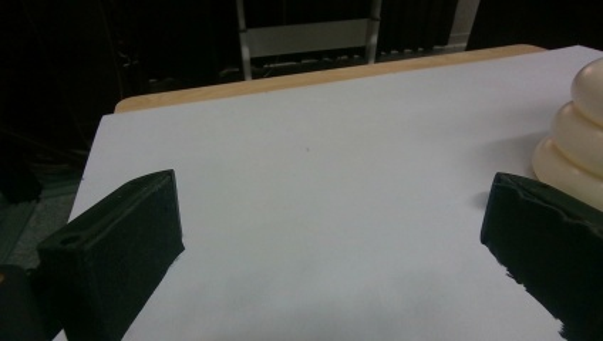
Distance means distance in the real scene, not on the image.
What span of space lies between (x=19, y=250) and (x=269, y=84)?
1.112 m

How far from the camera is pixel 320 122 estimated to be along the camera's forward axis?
0.351 metres

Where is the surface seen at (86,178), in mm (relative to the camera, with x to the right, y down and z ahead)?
(-195, 7, 277)

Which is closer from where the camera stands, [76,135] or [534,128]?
[534,128]

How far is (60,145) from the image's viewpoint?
50.51 inches

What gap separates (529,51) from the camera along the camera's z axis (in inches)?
23.86

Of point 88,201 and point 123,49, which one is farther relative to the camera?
point 123,49

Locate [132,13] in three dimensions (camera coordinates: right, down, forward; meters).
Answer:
(-0.885, -0.827, 1.606)

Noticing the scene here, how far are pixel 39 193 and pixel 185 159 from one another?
4.293 ft

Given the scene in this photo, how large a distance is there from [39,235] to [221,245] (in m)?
1.223

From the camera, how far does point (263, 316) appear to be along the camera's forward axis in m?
0.176

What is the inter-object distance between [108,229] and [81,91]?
147.8 cm

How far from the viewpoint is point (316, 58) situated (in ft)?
7.174

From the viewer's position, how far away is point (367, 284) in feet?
0.627

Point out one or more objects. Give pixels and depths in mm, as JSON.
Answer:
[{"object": "cup", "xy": [573, 142], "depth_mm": 223}]

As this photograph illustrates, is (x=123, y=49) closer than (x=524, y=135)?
No

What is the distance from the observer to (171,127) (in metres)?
0.346

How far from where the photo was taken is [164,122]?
35.4 cm
